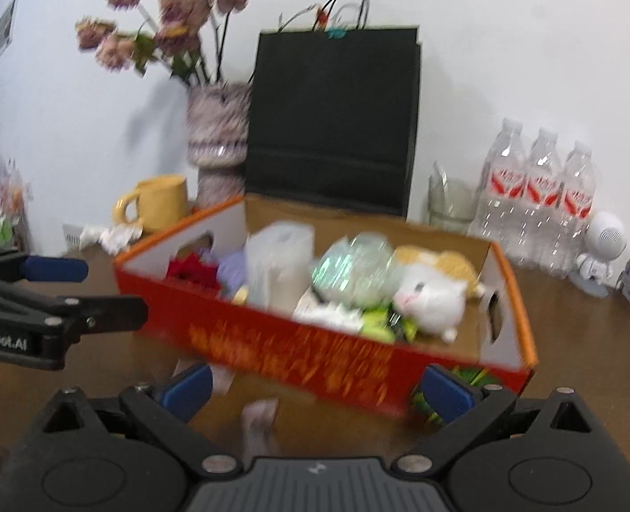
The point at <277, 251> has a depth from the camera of 0.268 m.
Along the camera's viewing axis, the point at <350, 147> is 0.456 m out.
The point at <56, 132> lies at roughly 0.902 m from the camera.
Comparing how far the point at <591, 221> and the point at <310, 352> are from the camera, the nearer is the point at <310, 352>.
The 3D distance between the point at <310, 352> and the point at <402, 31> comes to 0.413 m.
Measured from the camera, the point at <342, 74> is 0.424 m away.
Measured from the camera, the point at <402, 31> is 0.360 m away.
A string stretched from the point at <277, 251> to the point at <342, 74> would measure 0.308 m.
